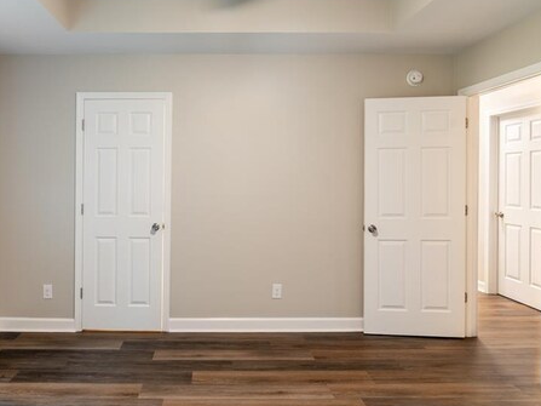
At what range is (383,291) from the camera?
3.79m

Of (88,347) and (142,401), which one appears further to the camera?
(88,347)

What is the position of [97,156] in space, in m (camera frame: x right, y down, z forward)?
(-1.49, -0.40, 3.99)

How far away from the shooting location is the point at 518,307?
461 centimetres

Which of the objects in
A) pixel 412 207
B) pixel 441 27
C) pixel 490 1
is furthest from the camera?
pixel 412 207

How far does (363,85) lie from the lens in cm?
386

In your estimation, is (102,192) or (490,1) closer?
(490,1)

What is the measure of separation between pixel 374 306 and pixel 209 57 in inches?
102

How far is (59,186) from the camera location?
13.2 ft

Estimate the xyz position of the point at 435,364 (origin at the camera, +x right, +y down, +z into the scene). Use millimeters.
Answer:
(1195, 1165, 3180)

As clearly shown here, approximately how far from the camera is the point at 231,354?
3.46 metres

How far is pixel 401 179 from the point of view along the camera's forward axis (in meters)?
3.71

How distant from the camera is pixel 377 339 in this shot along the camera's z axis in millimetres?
3697

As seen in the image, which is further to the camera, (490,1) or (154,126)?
(154,126)

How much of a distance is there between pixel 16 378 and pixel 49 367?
21cm

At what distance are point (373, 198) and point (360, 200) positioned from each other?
0.16 meters

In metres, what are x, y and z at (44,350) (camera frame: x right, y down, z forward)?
(-1.72, 1.13, 3.61)

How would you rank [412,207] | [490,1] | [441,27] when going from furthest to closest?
1. [412,207]
2. [441,27]
3. [490,1]

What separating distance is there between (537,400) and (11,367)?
3464 mm

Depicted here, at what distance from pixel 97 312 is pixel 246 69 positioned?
8.12 feet

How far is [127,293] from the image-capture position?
13.2ft

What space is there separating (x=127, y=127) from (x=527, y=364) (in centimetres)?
369

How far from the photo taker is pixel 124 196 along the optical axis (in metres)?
4.00
